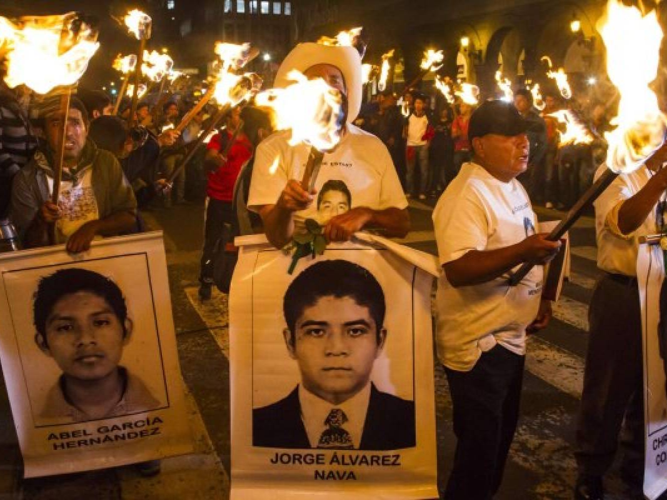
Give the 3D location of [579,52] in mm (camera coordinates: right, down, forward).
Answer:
(7913, -6354, 23254)

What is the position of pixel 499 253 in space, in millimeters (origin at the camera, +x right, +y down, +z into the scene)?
(661, 14, 2863)

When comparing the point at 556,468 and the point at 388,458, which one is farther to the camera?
the point at 556,468

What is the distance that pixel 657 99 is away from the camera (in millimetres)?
3282

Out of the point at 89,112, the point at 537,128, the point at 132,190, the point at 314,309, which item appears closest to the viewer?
the point at 314,309

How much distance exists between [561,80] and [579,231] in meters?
3.63

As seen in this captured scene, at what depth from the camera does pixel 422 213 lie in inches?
510

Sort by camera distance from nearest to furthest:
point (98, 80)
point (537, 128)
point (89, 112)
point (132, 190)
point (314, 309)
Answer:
point (314, 309), point (132, 190), point (89, 112), point (537, 128), point (98, 80)

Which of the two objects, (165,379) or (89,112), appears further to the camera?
(89,112)

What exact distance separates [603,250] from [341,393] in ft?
5.09

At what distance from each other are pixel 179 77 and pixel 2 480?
9.17 m

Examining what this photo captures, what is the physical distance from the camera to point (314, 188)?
3.01 m

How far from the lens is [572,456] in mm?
4283

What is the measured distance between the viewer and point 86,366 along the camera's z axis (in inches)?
145

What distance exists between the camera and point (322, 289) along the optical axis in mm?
3289

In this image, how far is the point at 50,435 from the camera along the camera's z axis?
3720 mm

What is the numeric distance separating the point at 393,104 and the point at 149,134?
33.2 feet

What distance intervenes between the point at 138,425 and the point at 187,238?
739 centimetres

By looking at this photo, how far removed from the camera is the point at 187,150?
5.80 m

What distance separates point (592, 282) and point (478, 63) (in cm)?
2179

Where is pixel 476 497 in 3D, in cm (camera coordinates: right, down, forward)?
(62, 108, 315)

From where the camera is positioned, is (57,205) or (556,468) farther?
(556,468)

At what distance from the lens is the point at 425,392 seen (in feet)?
11.0
